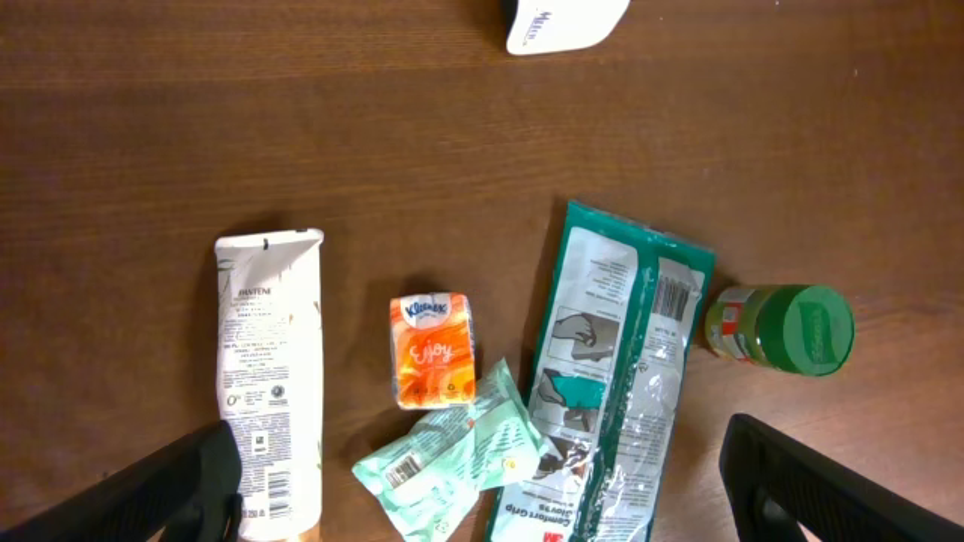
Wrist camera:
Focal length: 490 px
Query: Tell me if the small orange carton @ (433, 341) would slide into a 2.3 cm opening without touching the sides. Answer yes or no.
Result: no
